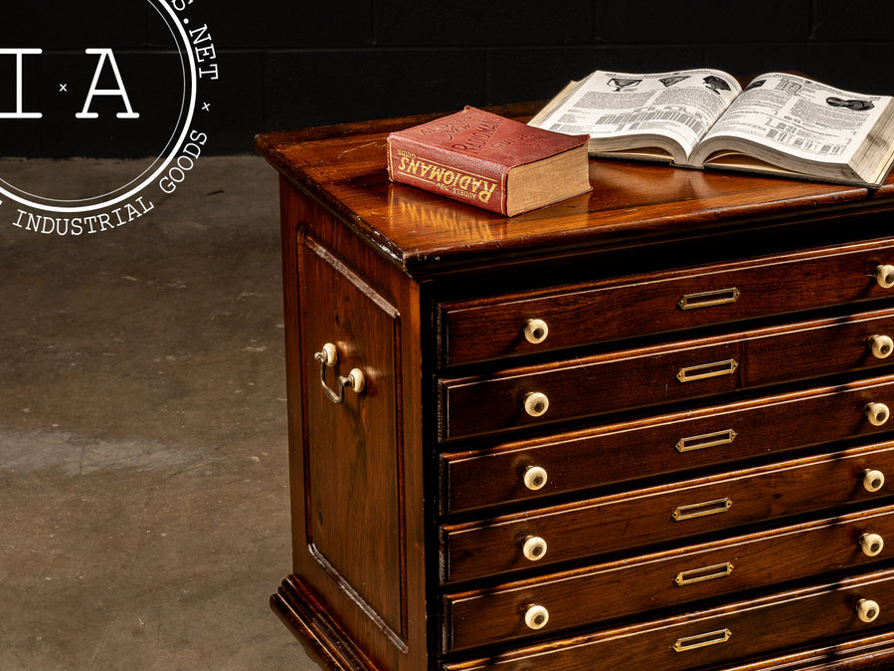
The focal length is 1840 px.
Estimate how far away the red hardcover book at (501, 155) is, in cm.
267.6
